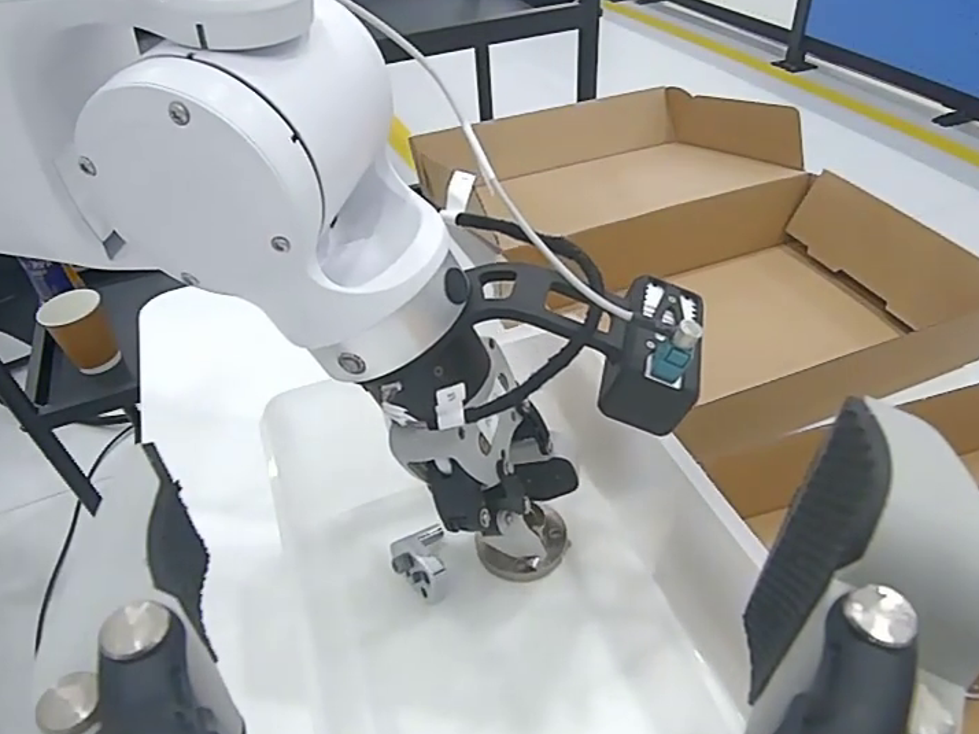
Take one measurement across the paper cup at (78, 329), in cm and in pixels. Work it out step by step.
Actual size ≈ 11.4 cm
Edge pixels: (61, 294), (100, 372)
Size in the image = √((100 - 61)² + (372 - 294)²) = 87 px
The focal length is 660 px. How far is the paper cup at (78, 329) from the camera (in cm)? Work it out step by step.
Distance = focal length · actual size / size in the image = 660 · 11.4 / 87 = 86.5 cm
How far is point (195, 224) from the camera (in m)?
0.214
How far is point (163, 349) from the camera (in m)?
0.520
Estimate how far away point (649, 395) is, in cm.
27.3
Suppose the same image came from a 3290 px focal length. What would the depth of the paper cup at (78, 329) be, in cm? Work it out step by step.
Distance = focal length · actual size / size in the image = 3290 · 11.4 / 87 = 431.1 cm
